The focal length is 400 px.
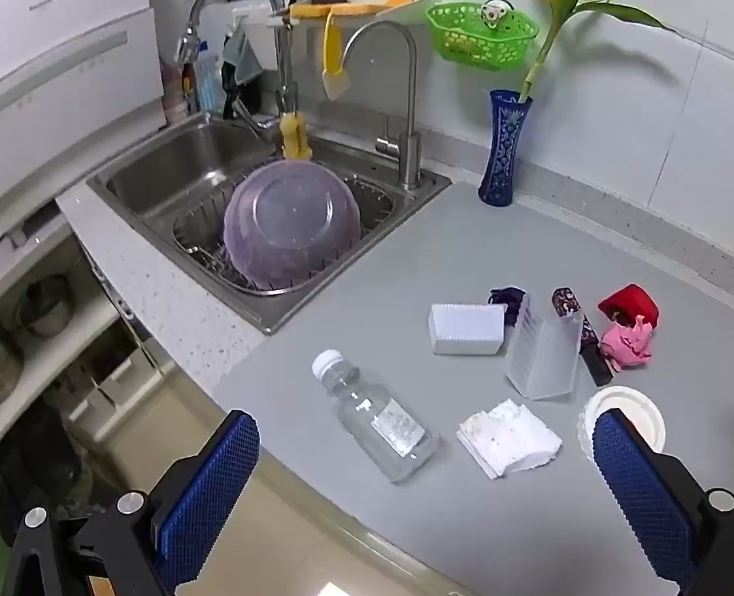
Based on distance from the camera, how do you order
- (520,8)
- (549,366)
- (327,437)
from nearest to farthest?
(327,437) < (549,366) < (520,8)

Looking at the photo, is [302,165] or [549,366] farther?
[302,165]

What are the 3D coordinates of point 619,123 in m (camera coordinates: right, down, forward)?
(0.341, -0.249, 0.439)

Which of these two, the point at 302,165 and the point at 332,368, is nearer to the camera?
the point at 332,368

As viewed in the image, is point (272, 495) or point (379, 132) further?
point (272, 495)

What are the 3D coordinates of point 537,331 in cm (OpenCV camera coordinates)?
(18.7, 3.6, 41.3)

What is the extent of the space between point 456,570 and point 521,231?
448 mm

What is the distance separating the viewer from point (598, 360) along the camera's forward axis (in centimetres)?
36.5

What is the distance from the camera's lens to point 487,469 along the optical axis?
1.011ft

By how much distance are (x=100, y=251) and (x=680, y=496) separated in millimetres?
743

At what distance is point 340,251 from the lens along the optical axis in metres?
0.537

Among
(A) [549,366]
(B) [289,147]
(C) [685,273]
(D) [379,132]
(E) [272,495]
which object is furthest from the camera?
(E) [272,495]

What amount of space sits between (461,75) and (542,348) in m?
0.446

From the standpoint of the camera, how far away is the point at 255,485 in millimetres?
1107

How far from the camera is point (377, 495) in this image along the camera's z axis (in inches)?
12.13

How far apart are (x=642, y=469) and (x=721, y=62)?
0.539m

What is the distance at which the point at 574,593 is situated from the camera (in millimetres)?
225

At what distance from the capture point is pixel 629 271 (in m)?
0.476

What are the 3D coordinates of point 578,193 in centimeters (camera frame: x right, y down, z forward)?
(32.0, -16.4, 54.2)

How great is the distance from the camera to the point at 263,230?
513 millimetres

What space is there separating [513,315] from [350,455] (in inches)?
8.73

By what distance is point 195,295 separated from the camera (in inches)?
19.04

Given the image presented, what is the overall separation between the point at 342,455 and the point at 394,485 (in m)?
0.052
